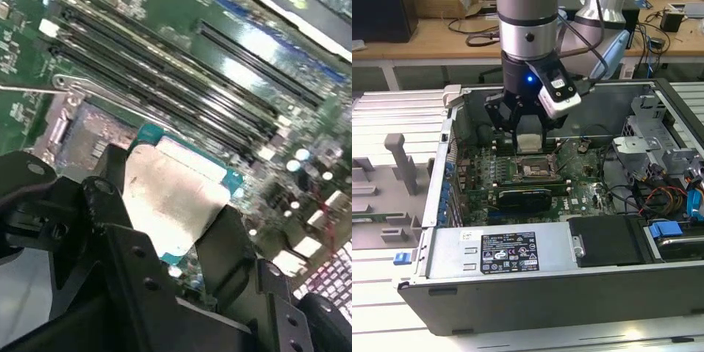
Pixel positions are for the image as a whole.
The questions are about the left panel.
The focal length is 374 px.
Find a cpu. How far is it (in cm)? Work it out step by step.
Position in the image: (175, 198)
Endpoints: (125, 163), (209, 222)
Span in pixels = √((209 − 125)² + (222 − 163)²) = 103 px
Real span ≈ 4.2 cm
Depth = focal length × real span ÷ span in pixels = 374 × 4.2 ÷ 103 = 15.3 cm
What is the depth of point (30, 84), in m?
0.23
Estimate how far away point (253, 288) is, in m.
0.11
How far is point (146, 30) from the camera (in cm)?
21.5
